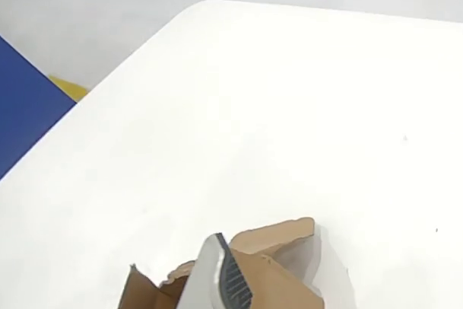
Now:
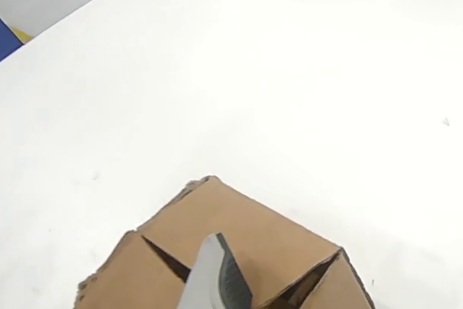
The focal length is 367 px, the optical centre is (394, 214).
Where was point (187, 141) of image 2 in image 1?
[205, 176]
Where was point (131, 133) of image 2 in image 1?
[164, 174]
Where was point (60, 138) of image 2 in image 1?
[111, 183]
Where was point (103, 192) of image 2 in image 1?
[147, 222]
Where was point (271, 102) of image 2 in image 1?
[265, 138]
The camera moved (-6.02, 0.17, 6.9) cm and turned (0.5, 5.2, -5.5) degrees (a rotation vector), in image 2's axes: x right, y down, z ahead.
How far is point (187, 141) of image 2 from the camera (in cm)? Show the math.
Match in image 1: (205, 176)
Lens distortion: too large to triangulate
Estimated depth ≈ 29.1 cm
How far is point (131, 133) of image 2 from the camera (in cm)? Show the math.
Match in image 1: (164, 174)
Lens distortion: too large to triangulate
Estimated depth ≈ 30.1 cm
